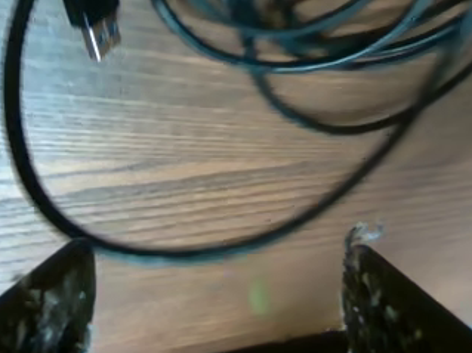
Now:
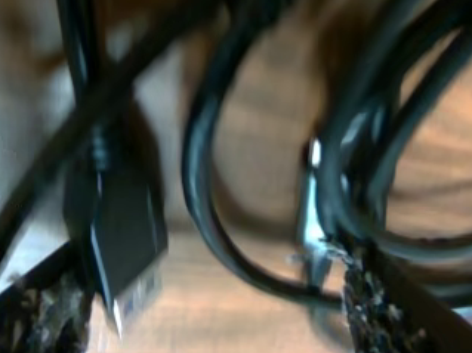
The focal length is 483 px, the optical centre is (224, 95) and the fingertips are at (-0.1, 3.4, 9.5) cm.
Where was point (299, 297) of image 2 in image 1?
[238, 61]
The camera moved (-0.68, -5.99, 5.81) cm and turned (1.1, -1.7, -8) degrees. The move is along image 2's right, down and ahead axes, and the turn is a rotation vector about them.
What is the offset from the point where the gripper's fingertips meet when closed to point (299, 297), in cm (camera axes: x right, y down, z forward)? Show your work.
In image 1: (238, 61)
Lens distortion: small
Without the rotation = (238, 61) rotated by (-1.1, 1.7, 8) degrees = (256, 74)
Shift in y = 74 - 297 = -223 px
Pixels from centre = 74 - 95 = -21 px
Depth = (focal length · move down - pixels from centre · move ahead) / shift = (483 · (-5.99) - (-21) · 5.81) / (-223) = (-2893.17 - (-122.01)) / (-223) = -2771.16 / (-223) = 12.4 cm
Right of the camera = (x - centre x) · depth / focal length = (299 - 224) · 12.4 / 483 = 1.9 cm
Down from the camera = (y - centre y) · depth / focal length = (297 - 95) · 12.4 / 483 = 5.2 cm
Offset = (right, down, depth) - fingertips = (1.9, 5.2, 12.4) - (-0.1, 3.4, 9.5) = (2.0, 1.8, 2.9) cm
Would closing now pinch that exact spot? no
